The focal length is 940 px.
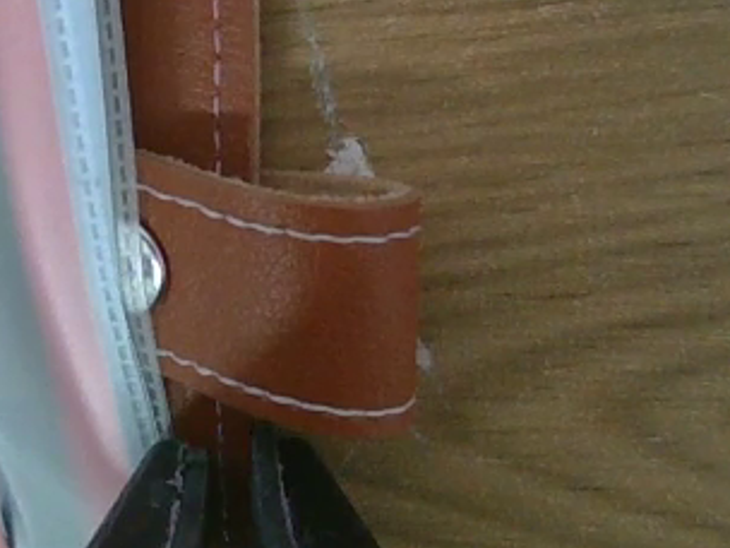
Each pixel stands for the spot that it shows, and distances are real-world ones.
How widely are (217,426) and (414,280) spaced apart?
0.03 m

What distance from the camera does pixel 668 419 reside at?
0.09 m

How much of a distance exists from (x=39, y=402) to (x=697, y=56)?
0.222 feet

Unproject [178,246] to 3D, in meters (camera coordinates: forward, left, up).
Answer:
(0.084, 0.017, 0.002)

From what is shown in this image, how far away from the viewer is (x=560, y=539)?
9.6cm

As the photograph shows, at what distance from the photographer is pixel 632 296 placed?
0.09 metres

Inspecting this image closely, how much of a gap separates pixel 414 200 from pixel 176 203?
2.1cm

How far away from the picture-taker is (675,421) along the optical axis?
3.56 inches

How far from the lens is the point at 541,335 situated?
0.09m

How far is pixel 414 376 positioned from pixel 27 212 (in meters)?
0.04

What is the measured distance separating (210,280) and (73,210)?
14mm

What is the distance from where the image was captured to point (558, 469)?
94 mm

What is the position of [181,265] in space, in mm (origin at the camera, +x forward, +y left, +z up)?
(84, 17, 1)

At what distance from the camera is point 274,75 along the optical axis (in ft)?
0.28

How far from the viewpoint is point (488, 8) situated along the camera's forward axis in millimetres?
81

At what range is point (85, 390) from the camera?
0.09m

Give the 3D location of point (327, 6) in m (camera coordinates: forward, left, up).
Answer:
(0.083, 0.003, 0.024)
